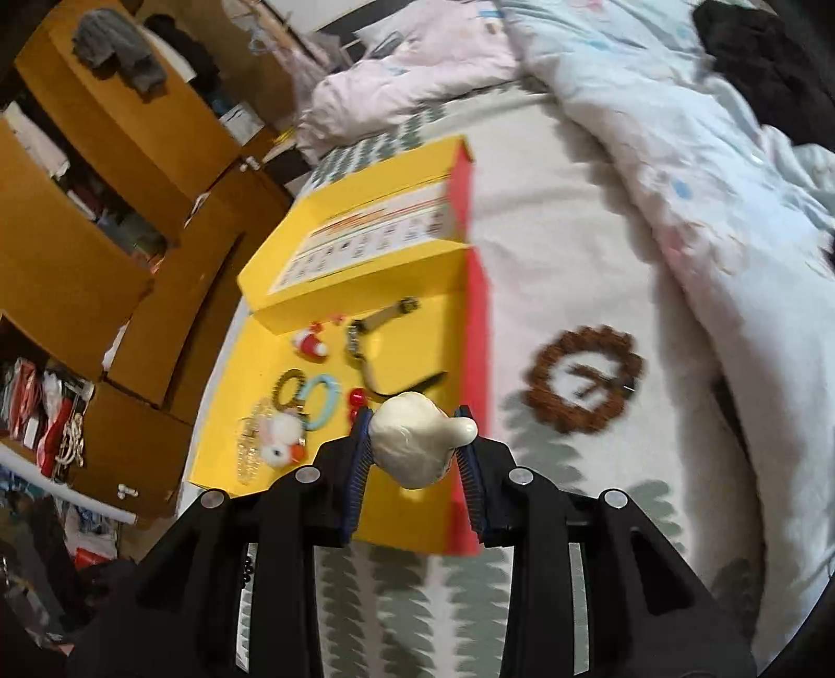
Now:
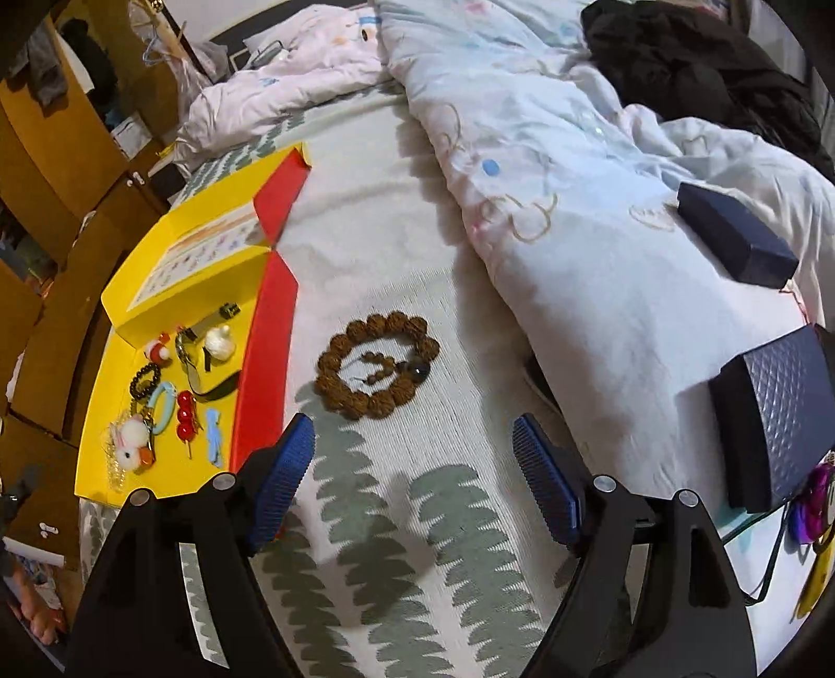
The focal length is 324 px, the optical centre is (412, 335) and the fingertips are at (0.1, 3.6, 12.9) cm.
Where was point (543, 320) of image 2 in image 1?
[746, 352]
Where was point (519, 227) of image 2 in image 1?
[720, 257]
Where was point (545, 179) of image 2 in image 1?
[728, 208]
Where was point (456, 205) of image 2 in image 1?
[645, 222]
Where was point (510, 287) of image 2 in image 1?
[714, 315]
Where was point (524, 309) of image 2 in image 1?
[727, 338]
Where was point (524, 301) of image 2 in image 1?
[729, 331]
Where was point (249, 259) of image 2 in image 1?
[444, 253]
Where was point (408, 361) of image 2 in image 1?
[618, 378]
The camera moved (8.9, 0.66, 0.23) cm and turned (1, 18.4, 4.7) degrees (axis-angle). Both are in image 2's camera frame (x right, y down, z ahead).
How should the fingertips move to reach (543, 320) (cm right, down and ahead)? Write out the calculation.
Same point in image 1: (746, 352)
Lens distortion: too large to triangulate
Depth by eye ~ 18.2 cm
Right of the camera ~ 7.8 cm
Down from the camera ~ -0.9 cm
Offset = (right, down, depth) - fingertips = (7.8, -0.9, 18.2) - (0.1, 3.6, 12.9) = (7.7, -4.5, 5.3) cm
Between the fingers? no
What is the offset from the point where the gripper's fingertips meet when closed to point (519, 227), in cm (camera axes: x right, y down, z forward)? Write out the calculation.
Same point in image 1: (720, 257)
Lens distortion: too large to triangulate
Depth by eye ~ 21.4 cm
Right of the camera ~ 7.7 cm
Down from the camera ~ -7.7 cm
Offset = (right, down, depth) - fingertips = (7.7, -7.7, 21.4) - (0.1, 3.6, 12.9) = (7.6, -11.3, 8.5) cm
Between the fingers? no
